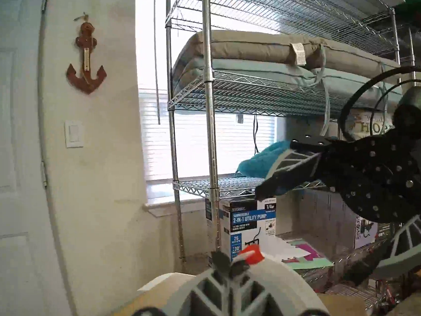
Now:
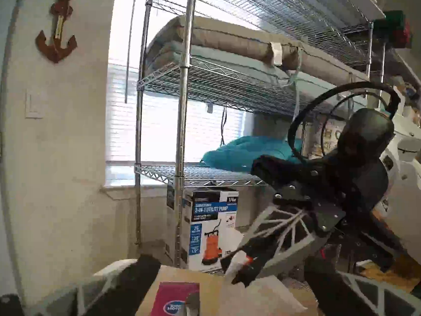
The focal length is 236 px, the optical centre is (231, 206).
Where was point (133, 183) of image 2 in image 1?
[173, 199]
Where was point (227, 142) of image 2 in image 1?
[261, 150]
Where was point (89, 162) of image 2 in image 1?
[130, 184]
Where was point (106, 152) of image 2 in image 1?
[145, 173]
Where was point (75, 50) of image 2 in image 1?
[105, 80]
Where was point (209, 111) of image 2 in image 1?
[240, 122]
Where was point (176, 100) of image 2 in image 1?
[204, 114]
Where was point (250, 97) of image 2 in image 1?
[278, 101]
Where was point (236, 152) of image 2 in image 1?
[270, 158]
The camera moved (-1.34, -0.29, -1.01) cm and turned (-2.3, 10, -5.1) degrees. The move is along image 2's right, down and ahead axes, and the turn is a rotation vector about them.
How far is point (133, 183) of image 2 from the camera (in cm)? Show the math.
In image 1: (173, 199)
Lens distortion: small
Without the rotation = (173, 199) rotated by (2.3, -10, 5.1) degrees = (128, 181)
Disparity in x = 128 - 133 = -5 px, too small to triangulate
Depth: about 115.4 cm
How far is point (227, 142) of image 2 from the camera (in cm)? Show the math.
In image 1: (261, 150)
Lens distortion: small
Without the rotation = (261, 150) rotated by (2.3, -10, 5.1) degrees = (225, 141)
Disparity in x = 225 - 227 = -2 px, too small to triangulate
Depth: about 151.6 cm
